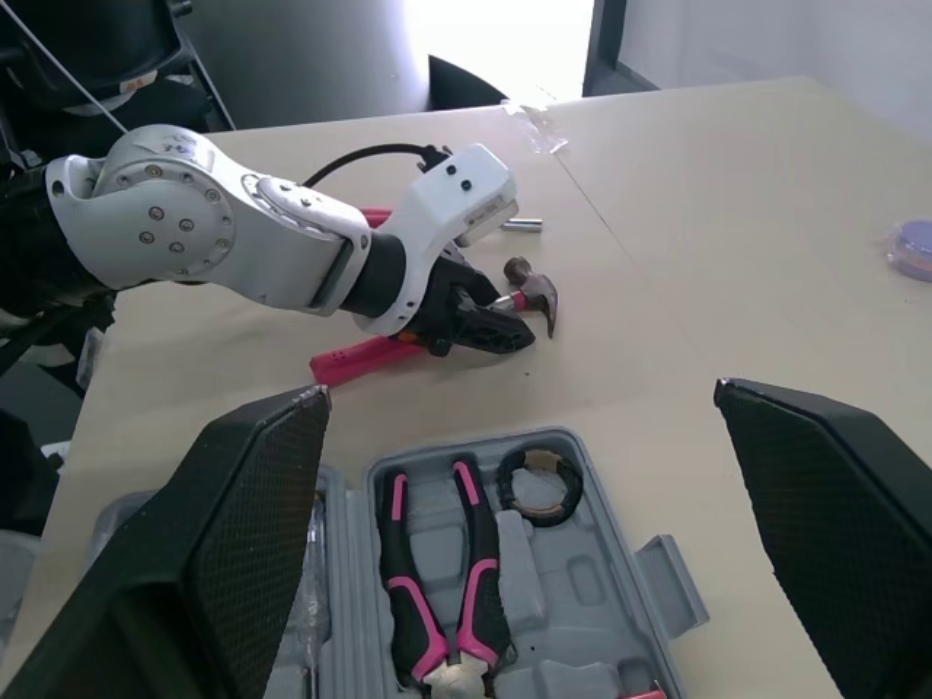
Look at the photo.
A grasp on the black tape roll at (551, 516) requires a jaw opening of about 4 cm.
